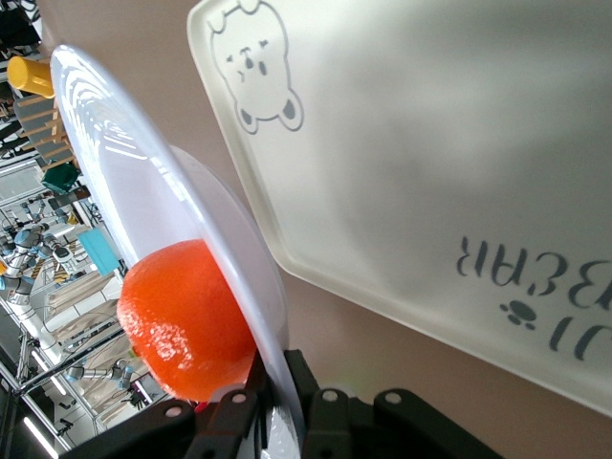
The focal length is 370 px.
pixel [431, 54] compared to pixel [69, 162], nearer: Pixel [431, 54]
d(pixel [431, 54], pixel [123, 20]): 45.2cm
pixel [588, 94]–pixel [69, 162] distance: 111.5cm
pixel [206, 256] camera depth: 15.6cm
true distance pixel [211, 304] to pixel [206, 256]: 2.3cm
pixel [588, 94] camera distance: 14.0cm
